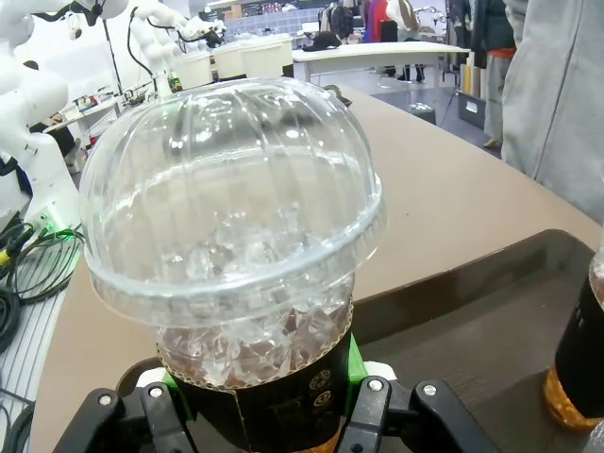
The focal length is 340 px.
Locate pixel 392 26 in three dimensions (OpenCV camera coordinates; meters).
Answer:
(1.503, -3.534, 4.875)

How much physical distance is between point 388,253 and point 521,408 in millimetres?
181

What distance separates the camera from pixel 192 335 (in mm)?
84

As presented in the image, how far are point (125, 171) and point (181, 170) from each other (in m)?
0.016

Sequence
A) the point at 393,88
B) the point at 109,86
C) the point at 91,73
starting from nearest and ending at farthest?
the point at 91,73, the point at 109,86, the point at 393,88

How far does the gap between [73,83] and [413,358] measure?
258.4cm

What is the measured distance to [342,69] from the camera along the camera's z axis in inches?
74.20

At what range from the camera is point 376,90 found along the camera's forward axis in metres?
4.588

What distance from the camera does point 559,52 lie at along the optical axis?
323 mm

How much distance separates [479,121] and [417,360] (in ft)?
11.463

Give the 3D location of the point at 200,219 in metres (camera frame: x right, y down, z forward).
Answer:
(-0.023, -0.004, 0.075)

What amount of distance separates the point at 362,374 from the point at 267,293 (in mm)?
54

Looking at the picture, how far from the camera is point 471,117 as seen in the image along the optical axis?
3.128 meters

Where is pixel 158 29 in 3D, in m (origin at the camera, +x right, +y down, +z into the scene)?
(-1.053, -1.502, 2.006)

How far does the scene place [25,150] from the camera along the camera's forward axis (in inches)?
22.81

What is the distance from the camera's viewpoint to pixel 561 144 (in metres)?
0.368

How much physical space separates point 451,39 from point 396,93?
1178 mm

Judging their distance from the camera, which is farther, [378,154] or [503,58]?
[503,58]

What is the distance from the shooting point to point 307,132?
0.083 m

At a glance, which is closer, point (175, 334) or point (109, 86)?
point (175, 334)

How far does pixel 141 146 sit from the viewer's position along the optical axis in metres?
0.076

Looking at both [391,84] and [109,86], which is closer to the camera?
[109,86]

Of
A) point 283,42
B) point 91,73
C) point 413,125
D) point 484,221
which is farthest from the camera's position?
point 91,73
